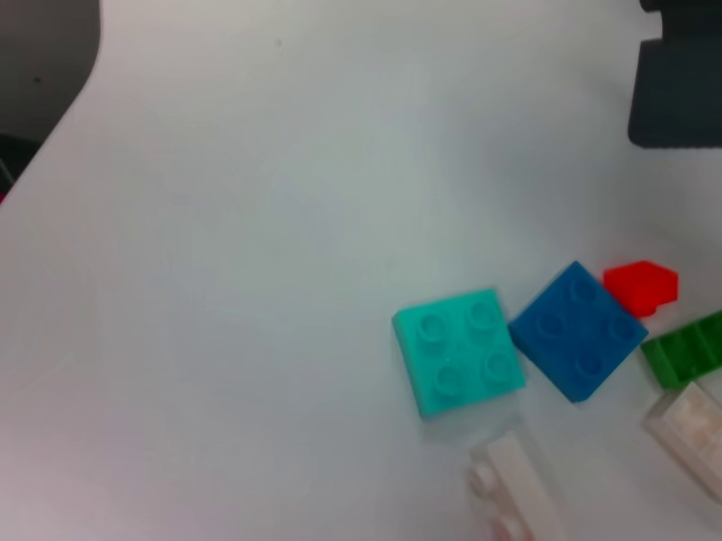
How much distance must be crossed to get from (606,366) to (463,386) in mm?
44

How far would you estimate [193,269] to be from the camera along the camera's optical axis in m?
0.201

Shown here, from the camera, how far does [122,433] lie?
0.184 meters

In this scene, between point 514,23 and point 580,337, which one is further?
point 514,23

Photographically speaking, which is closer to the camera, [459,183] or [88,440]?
[88,440]

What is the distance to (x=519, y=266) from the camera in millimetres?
219

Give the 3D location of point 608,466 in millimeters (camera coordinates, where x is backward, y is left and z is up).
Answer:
(-204, -71, -57)

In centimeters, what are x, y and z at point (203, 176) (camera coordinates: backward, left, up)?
(-21.0, 5.0, 3.0)

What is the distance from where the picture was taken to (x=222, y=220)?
0.207m

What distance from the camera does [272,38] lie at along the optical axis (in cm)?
22.9

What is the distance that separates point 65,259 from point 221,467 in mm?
73

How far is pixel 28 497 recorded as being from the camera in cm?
17.6

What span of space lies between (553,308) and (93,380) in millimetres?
133

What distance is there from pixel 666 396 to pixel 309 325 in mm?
111

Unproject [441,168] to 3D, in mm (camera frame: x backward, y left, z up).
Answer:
(-225, -24, 35)

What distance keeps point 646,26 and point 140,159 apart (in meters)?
0.188

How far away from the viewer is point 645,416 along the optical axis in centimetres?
21.0

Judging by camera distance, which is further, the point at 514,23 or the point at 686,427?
the point at 514,23

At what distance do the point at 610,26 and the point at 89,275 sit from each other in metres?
0.200

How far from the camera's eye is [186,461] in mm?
185

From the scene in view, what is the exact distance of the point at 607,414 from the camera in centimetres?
20.8
